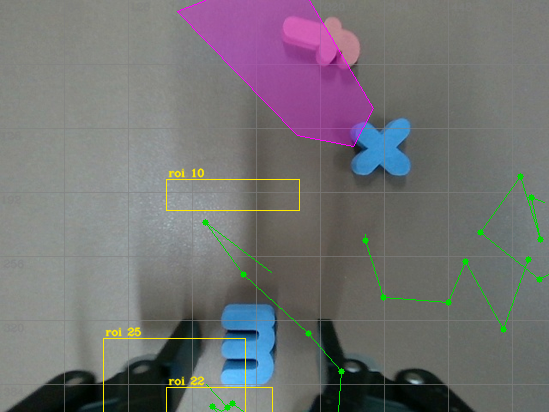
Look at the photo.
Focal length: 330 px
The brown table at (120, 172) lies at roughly one hundred forty-seven millimetres from the camera.
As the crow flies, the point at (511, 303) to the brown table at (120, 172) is one hundred ninety-six millimetres.
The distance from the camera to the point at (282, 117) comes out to one hundred forty-nine millimetres.
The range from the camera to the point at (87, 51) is one hundred forty-two millimetres.
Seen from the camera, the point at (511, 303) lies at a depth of one hundred sixty-two millimetres.
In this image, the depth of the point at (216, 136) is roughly one hundred forty-eight millimetres.
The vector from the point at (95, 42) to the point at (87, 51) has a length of five millimetres.
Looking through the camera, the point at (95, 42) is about one hundred forty-one millimetres away.
